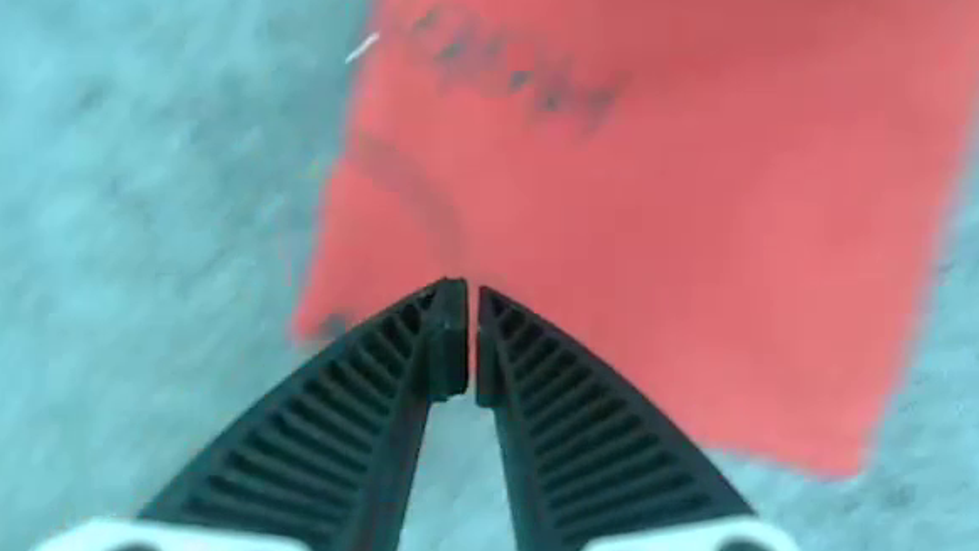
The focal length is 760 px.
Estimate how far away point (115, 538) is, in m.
0.07
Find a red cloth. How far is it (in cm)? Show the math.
Location: (693, 14)
Edges: (377, 3), (965, 151)
Size in the image = √((965 - 377)² + (151 - 3)²) = 606 px
True size ≈ 19.3 cm
Distance = focal length · true size / size in the image = 760 · 19.3 / 606 = 24.2 cm
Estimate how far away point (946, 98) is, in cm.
24.3
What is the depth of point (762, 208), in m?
0.24
